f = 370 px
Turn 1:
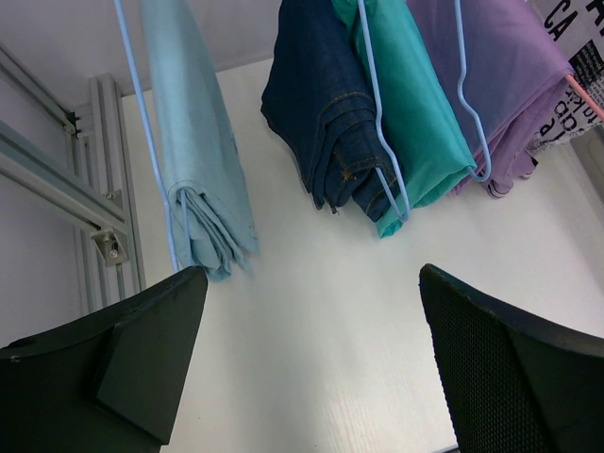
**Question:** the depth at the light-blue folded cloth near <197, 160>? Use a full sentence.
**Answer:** From the lens, the light-blue folded cloth near <197, 160> is about 30.3 cm away.

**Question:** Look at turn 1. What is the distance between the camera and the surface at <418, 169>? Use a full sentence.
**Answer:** The z-distance from the camera to the surface at <418, 169> is 36.2 cm.

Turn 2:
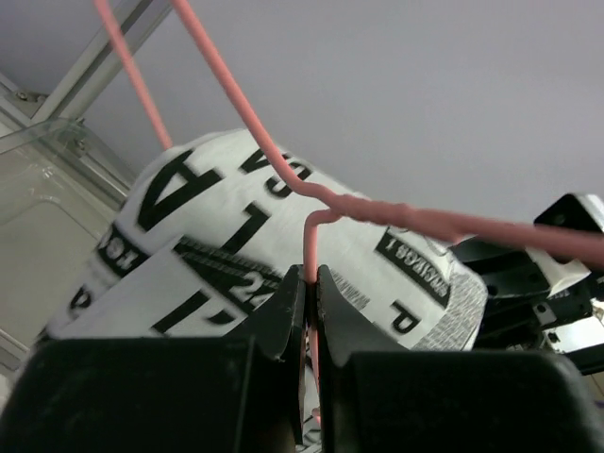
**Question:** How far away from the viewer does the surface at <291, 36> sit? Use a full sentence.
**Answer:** Relative to the camera, the surface at <291, 36> sits at a depth of 46.5 cm.

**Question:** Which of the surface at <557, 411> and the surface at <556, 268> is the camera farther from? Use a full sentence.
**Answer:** Of the surface at <557, 411> and the surface at <556, 268>, the more remote from the camera is the surface at <556, 268>.

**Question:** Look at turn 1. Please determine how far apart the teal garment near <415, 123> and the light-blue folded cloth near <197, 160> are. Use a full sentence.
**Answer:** The vector from the teal garment near <415, 123> to the light-blue folded cloth near <197, 160> has a length of 20.2 cm.

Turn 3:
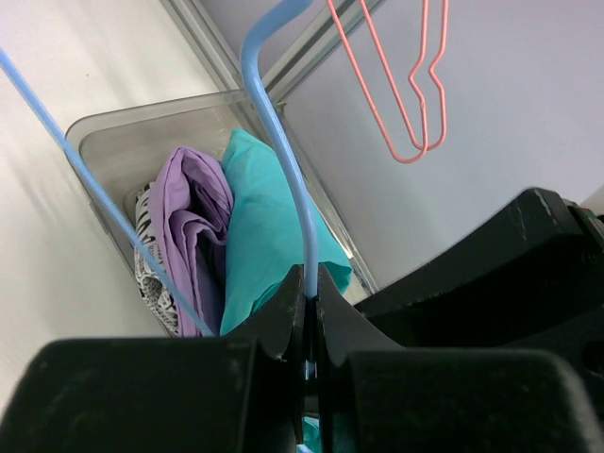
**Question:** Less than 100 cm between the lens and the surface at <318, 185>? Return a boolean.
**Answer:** True

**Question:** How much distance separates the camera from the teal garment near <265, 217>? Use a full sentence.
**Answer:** The teal garment near <265, 217> appears at a camera distance of 30.5 cm.

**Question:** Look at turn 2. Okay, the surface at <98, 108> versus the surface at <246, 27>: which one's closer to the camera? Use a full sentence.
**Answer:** Of the surface at <246, 27> and the surface at <98, 108>, the one nearer the lens is the surface at <246, 27>.

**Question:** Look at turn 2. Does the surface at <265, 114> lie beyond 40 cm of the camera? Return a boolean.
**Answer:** True

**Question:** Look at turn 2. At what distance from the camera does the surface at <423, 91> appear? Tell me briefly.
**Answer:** The depth at the surface at <423, 91> is 49.9 cm.

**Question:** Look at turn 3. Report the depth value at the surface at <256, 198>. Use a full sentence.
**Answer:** The surface at <256, 198> has a depth from the camera of 32.7 cm.

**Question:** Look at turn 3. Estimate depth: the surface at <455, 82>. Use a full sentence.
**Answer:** The camera is separated from the surface at <455, 82> by 43.7 cm.

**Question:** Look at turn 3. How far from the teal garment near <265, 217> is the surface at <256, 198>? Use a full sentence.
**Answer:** A string stretched from the surface at <256, 198> to the teal garment near <265, 217> would measure 3.0 cm.

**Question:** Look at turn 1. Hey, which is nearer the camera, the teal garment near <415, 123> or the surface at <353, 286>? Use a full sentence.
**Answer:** Checking the teal garment near <415, 123> against the surface at <353, 286>, the one with less depth is the teal garment near <415, 123>.

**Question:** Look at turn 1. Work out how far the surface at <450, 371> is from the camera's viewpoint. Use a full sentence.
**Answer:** Looking through the camera, the surface at <450, 371> is about 11.6 cm away.

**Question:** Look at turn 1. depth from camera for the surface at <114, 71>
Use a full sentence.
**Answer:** From where the picture was taken, the surface at <114, 71> is about 65.7 cm away.

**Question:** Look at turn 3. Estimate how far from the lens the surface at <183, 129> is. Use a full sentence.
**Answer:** The z-distance from the camera to the surface at <183, 129> is 50.4 cm.

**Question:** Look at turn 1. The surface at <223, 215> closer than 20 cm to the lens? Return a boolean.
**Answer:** False

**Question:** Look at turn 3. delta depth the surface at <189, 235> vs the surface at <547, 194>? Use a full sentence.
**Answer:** The additional distance from the camera to the surface at <189, 235>, beyond the surface at <547, 194>, is 18.2 cm.

